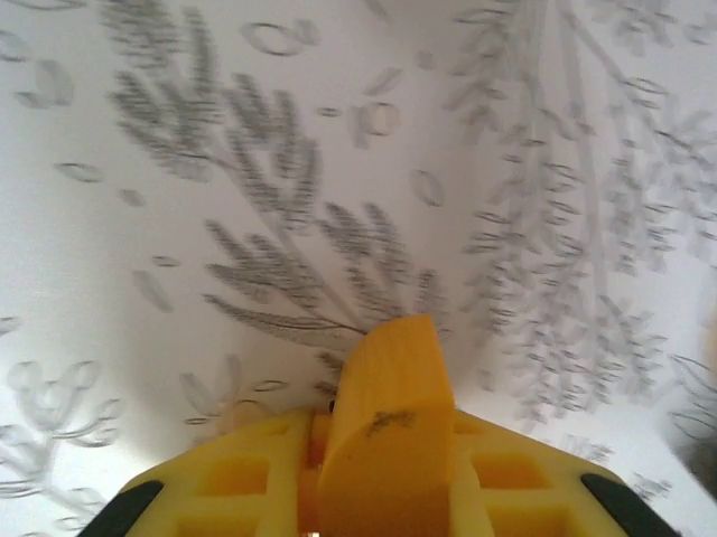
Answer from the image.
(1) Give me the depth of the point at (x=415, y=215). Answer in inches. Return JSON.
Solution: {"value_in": 3.5}
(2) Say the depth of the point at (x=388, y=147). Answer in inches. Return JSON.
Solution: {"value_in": 3.3}
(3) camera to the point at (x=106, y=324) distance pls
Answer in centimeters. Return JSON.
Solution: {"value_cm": 8.1}
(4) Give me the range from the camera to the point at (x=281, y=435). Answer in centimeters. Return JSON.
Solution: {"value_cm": 7.8}
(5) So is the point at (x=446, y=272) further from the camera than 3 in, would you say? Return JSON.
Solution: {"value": true}
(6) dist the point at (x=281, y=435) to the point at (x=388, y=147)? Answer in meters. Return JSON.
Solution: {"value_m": 0.058}
